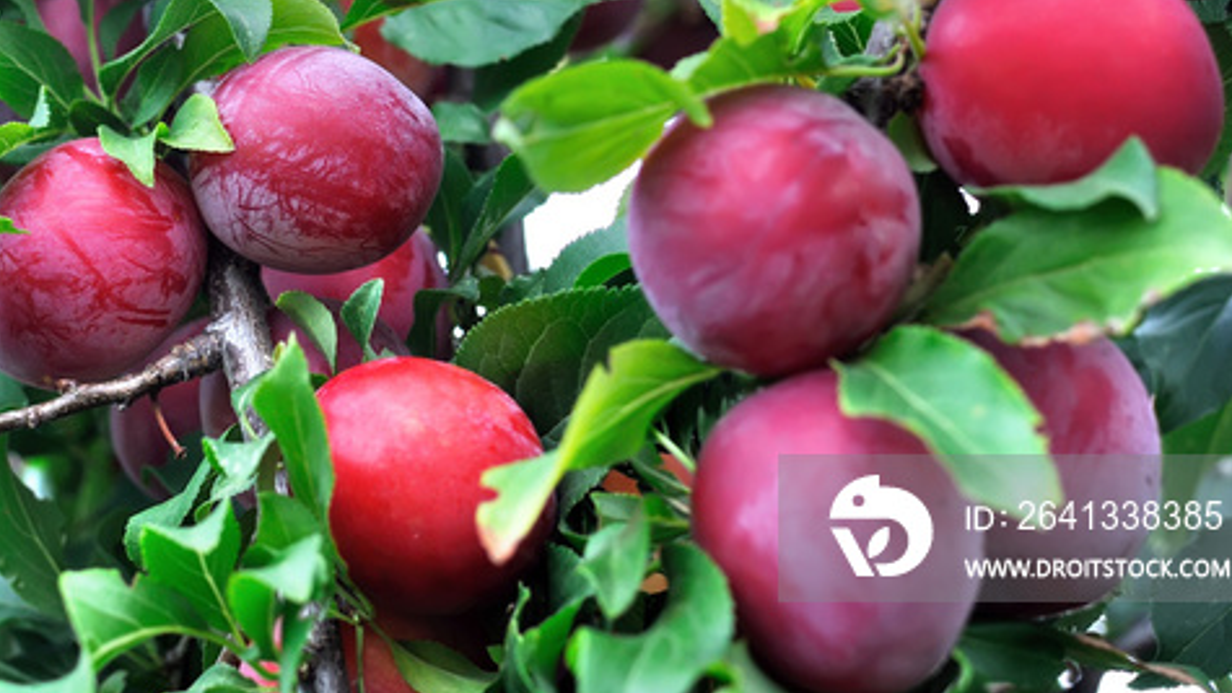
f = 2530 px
Query: I'm curious how wide the unripe plum at 753,543 is.
Result: Maybe 3.7 cm.
Query: Q: distance between the plum at 1064,73 and the green leaf at 1090,263?
Result: I get 3.1 cm.
